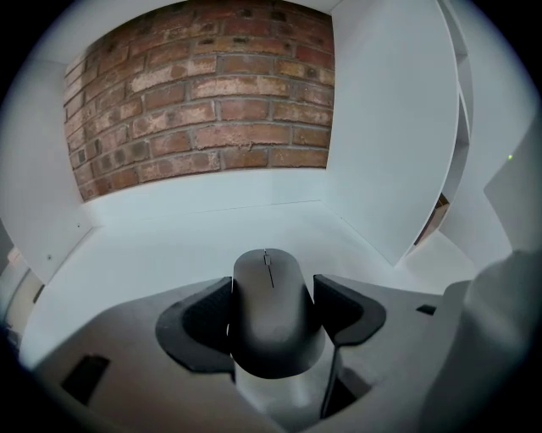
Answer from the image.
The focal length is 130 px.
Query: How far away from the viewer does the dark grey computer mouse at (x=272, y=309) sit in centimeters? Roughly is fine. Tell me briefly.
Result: Roughly 7 centimetres.
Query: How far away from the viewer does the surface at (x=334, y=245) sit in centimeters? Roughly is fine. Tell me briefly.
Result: Roughly 18 centimetres.
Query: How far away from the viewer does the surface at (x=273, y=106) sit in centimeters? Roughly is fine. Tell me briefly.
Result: Roughly 25 centimetres.
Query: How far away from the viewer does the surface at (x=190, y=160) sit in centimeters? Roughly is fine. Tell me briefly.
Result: Roughly 27 centimetres.
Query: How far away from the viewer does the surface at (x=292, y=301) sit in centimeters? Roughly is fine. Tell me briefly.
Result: Roughly 8 centimetres.
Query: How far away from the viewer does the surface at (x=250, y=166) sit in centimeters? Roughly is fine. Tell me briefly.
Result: Roughly 32 centimetres.
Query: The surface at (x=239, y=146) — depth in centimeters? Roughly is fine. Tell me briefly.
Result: Depth: 29 centimetres.
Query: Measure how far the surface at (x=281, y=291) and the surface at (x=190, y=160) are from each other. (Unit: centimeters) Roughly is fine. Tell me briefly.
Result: About 34 centimetres, straight-line.
